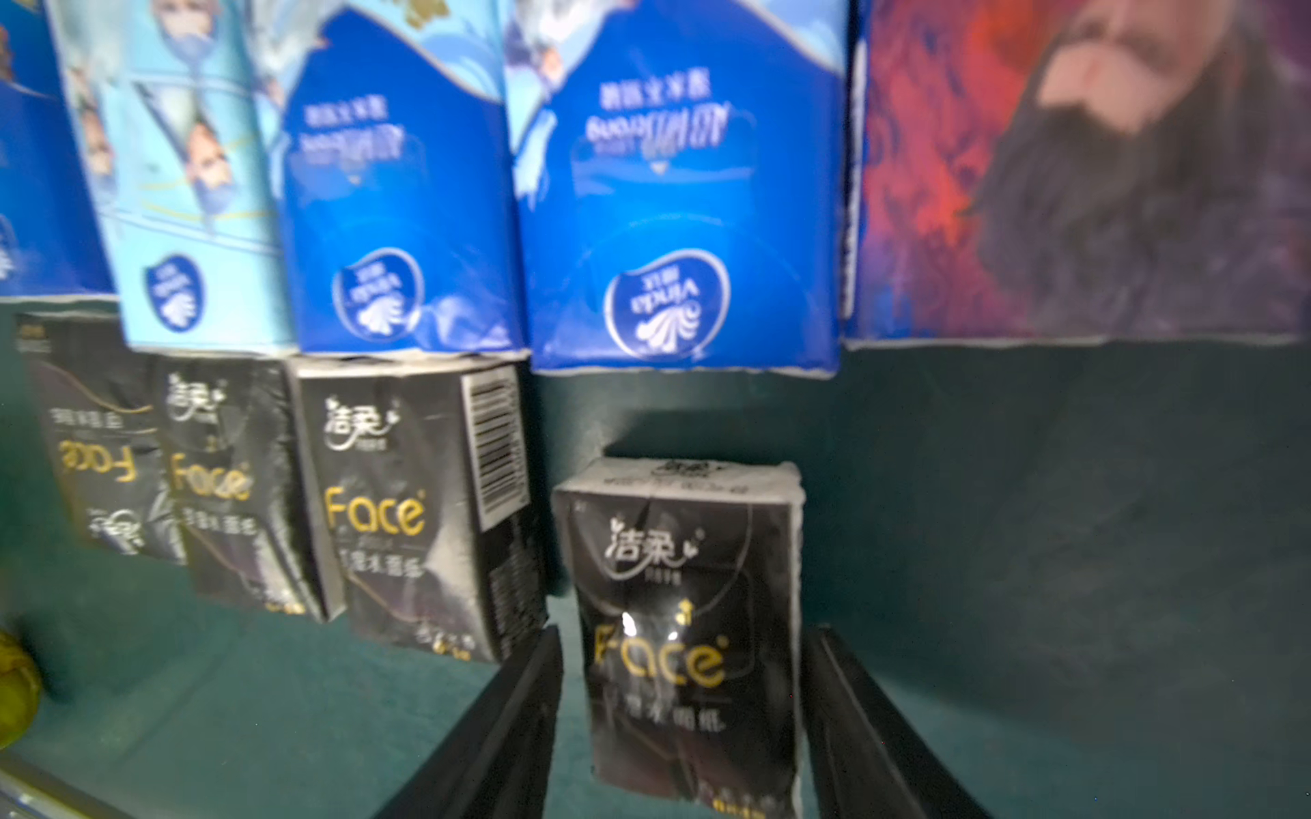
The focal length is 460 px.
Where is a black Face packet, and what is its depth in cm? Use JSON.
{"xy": [680, 536], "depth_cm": 8.0}
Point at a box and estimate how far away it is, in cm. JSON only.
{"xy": [676, 109], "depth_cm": 6.5}
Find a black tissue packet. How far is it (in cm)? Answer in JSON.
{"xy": [220, 399], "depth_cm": 10.2}
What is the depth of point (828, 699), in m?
0.081
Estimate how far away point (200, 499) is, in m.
0.110
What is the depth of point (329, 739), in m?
0.154
